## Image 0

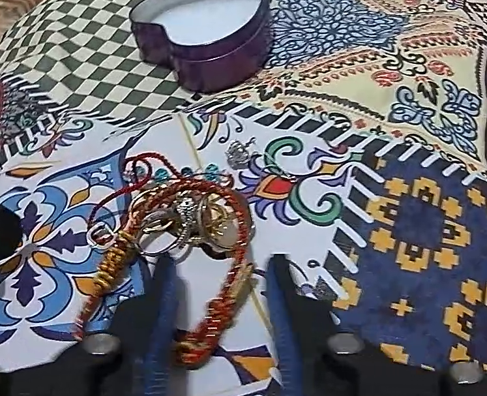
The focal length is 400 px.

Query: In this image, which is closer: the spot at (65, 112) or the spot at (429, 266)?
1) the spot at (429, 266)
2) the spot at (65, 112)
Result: 1) the spot at (429, 266)
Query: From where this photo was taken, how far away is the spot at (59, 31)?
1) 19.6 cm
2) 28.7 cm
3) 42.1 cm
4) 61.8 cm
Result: 2) 28.7 cm
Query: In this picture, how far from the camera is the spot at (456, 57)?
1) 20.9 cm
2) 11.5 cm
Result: 1) 20.9 cm
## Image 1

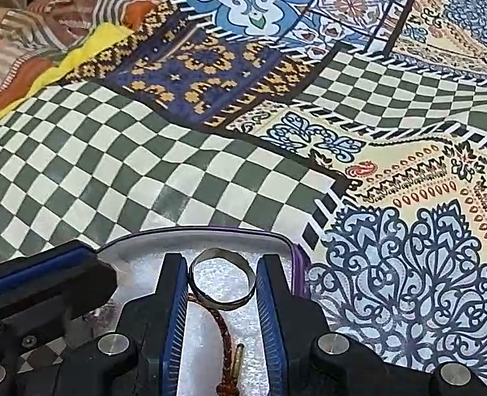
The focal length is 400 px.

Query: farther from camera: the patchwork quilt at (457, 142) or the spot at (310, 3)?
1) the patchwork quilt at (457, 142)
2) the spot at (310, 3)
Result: 2) the spot at (310, 3)
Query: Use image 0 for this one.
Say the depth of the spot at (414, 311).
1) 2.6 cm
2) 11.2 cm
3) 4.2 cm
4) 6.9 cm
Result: 2) 11.2 cm
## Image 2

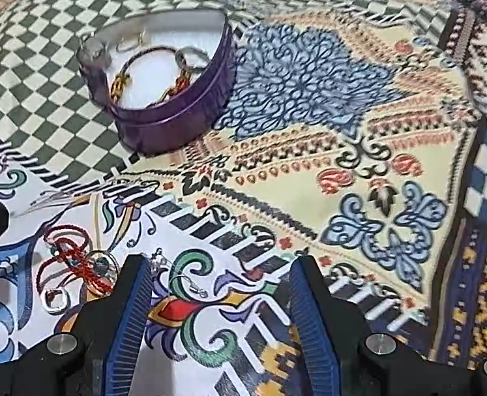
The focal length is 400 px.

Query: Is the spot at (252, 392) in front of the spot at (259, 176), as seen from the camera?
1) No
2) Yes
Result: 2) Yes
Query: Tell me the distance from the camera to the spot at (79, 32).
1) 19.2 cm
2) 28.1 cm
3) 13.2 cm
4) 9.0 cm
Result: 2) 28.1 cm
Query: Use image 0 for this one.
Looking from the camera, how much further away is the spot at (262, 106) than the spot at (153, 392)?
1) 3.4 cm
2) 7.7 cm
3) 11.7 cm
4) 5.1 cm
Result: 3) 11.7 cm
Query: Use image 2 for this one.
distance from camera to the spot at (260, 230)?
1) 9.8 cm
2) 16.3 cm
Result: 2) 16.3 cm
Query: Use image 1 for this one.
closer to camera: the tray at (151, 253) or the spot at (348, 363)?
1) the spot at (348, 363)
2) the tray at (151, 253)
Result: 1) the spot at (348, 363)
